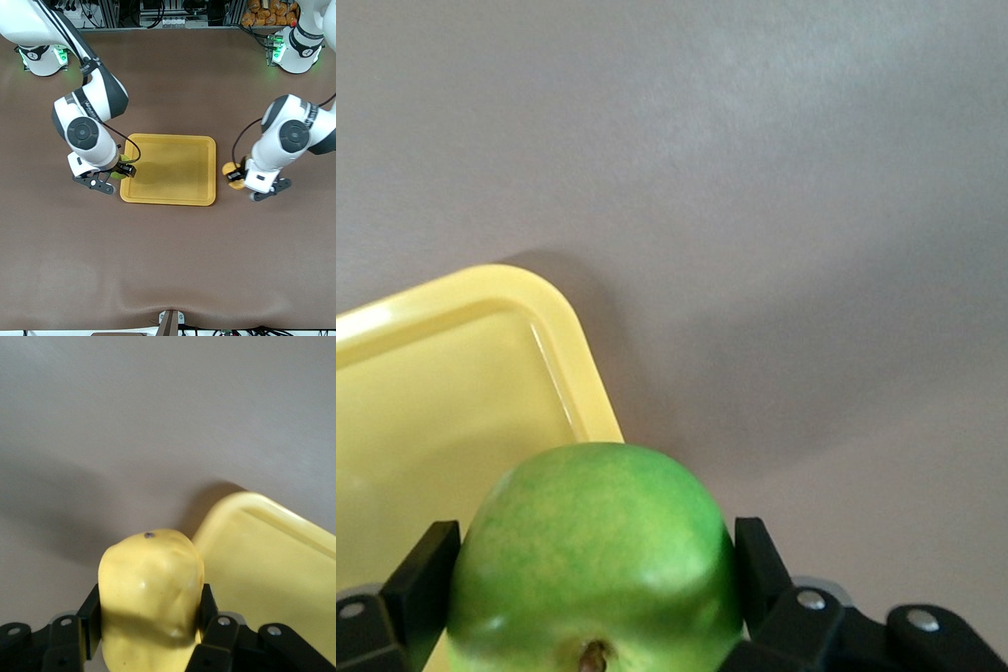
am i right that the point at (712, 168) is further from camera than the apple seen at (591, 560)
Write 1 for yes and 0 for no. 1
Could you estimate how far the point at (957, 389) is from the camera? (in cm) 28.3 centimetres
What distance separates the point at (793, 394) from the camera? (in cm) 27.3 centimetres
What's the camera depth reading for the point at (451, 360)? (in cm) 23.8 centimetres
